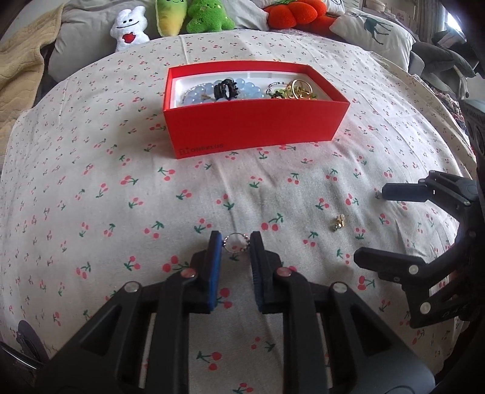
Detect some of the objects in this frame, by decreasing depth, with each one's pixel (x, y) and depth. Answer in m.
gold hoop: [299, 89]; 0.186 m
red box: [196, 130]; 0.147 m
small gold earring: [340, 221]; 0.136 m

